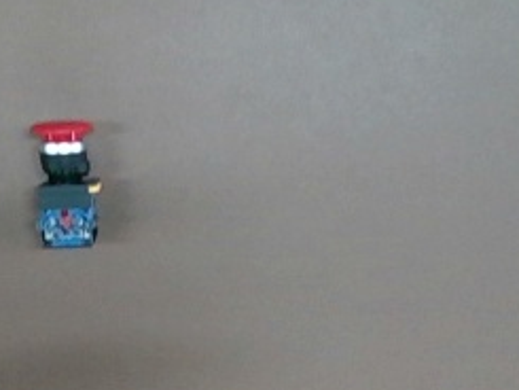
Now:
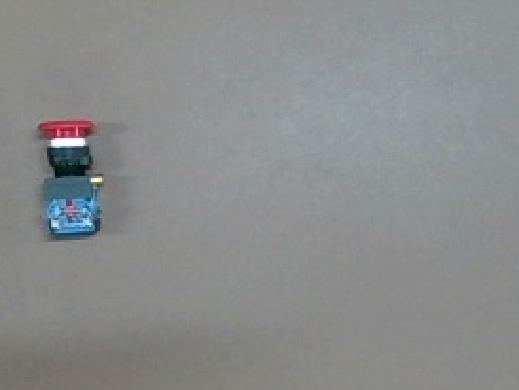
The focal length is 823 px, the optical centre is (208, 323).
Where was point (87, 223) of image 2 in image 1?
[84, 235]
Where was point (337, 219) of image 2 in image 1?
[352, 231]
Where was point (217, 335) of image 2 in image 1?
[220, 350]
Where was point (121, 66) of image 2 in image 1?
[122, 60]
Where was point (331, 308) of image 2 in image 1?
[341, 324]
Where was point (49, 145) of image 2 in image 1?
[43, 149]
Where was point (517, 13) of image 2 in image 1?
out of view
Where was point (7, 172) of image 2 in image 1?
out of view
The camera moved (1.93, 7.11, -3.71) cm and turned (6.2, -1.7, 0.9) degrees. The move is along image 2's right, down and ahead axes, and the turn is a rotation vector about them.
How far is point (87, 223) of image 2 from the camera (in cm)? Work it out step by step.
In image 1: (84, 235)
Lens distortion: small
Corrected for the turn = (84, 235) rotated by (-6.2, 1.7, -0.9) degrees = (109, 326)
Parallax in y = 326 - 223 = 103 px
Pixels from centre = 326 - 323 = 3 px
Depth = (focal length * move down - pixels from centre * move ahead) / parallax = (823 * 7.11 - 3 * (-3.71)) / 103 = (5851.53 - (-11.13)) / 103 = 5862.66 / 103 = 56.9 cm
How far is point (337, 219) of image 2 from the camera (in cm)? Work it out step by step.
In image 1: (352, 231)
Lens distortion: small
Corrected for the turn = (352, 231) rotated by (-6.2, 1.7, -0.9) degrees = (376, 318)
Parallax in y = 318 - 219 = 99 px
Pixels from centre = 318 - 323 = -5 px
Depth = (focal length * move down - pixels from centre * move ahead) / parallax = (823 * 7.11 - (-5) * (-3.71)) / 99 = (5851.53 - 18.55) / 99 = 5832.98 / 99 = 58.9 cm
